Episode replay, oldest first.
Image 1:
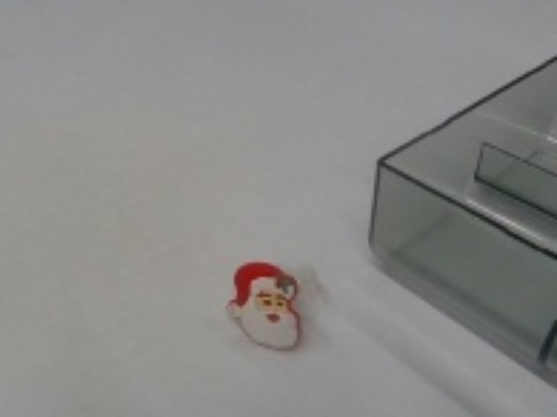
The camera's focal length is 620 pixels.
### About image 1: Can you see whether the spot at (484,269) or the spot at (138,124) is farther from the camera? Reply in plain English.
The spot at (138,124) lies farther out.

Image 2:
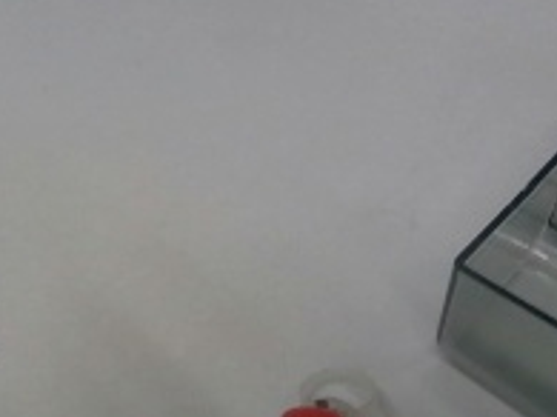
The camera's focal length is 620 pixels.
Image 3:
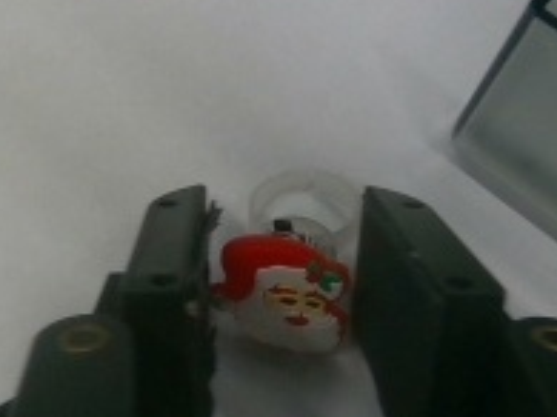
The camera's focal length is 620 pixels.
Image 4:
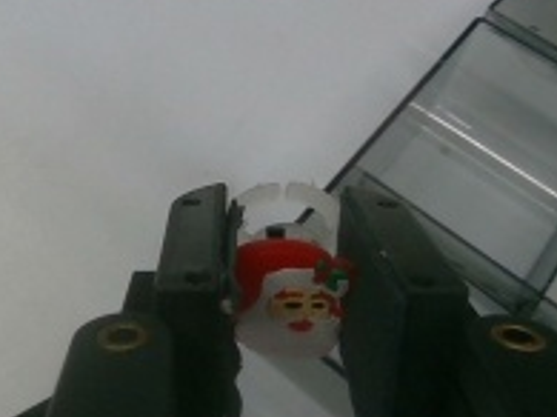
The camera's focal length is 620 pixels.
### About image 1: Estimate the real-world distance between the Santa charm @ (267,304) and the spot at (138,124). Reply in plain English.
About 14.0 centimeters, straight-line.

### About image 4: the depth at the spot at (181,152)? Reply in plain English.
21.5 centimeters from the camera.

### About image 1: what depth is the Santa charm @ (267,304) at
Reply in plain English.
Looks like 18.2 centimeters.

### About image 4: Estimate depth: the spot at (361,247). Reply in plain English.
The spot at (361,247) sits about 8.7 centimeters away.

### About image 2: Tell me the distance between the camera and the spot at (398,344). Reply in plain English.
The depth is 18.2 centimeters.

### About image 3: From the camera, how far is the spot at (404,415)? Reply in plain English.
The spot at (404,415) sits about 7.7 centimeters away.

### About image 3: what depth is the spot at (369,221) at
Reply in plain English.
About 8.9 centimeters.

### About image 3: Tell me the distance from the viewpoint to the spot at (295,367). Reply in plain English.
It's about 10.7 centimeters away.

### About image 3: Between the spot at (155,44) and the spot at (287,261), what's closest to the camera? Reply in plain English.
The spot at (287,261) is the nearer one.

